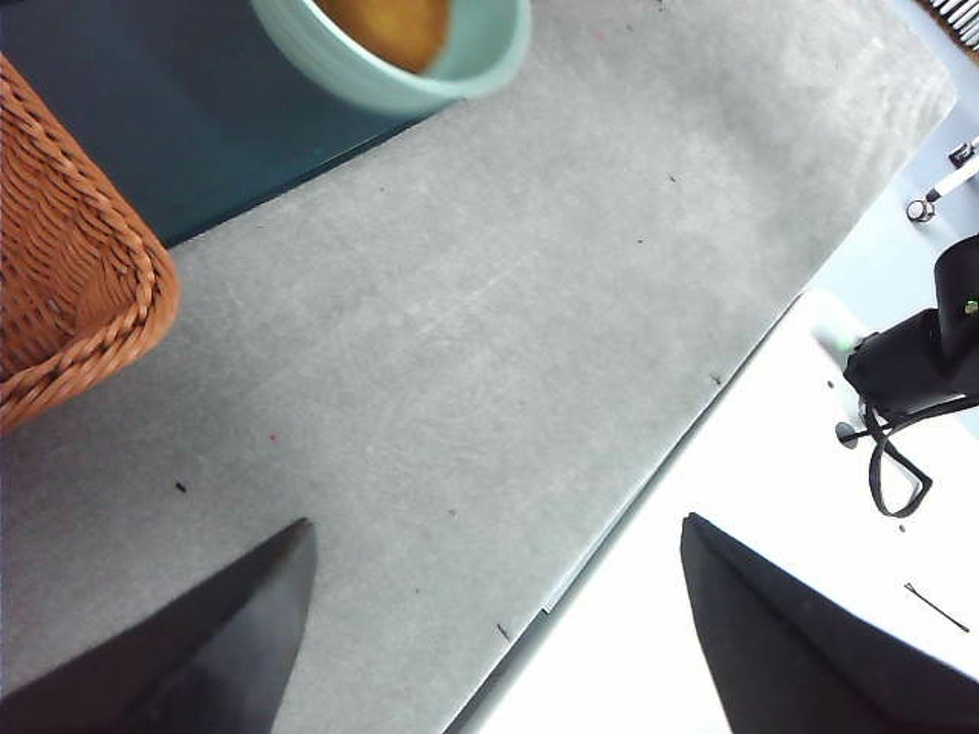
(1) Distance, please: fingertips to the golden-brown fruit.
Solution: 35.0 centimeters.
